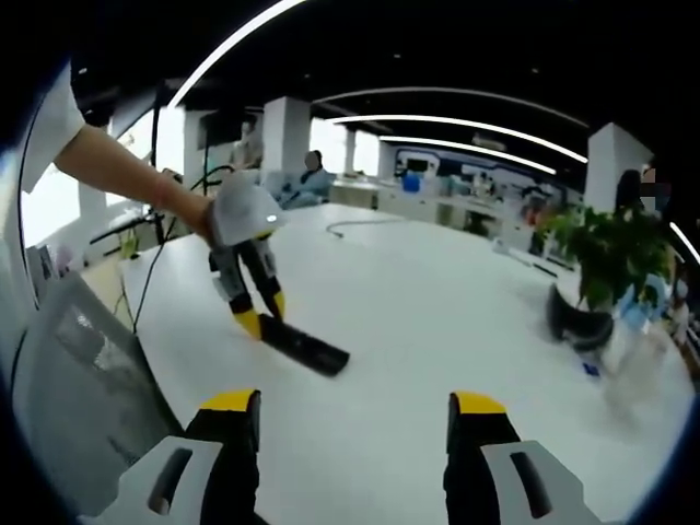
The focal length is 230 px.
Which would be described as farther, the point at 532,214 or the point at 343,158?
the point at 343,158

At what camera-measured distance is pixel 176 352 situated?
0.238 m

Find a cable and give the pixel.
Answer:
[347, 223]

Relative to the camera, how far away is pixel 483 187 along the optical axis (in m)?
3.718

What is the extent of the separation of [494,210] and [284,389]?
109.59 inches

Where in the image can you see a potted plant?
(607,264)

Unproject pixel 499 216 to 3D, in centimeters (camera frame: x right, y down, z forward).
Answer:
(159.8, -70.7, 206.2)

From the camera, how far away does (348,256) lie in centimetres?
57.9

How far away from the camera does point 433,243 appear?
75.0cm

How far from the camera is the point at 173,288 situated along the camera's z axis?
0.377 metres

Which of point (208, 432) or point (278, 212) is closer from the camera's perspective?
point (208, 432)

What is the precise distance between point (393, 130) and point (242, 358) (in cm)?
550.5

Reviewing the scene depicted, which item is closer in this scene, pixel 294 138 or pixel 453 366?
pixel 453 366

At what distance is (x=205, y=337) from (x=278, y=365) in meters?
0.124

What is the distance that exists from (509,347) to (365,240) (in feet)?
1.701

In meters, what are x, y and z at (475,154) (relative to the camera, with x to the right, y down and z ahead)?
(2.602, -2.661, 3.823)

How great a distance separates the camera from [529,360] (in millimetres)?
269

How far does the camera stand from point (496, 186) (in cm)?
362.0

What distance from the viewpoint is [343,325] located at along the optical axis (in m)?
0.336
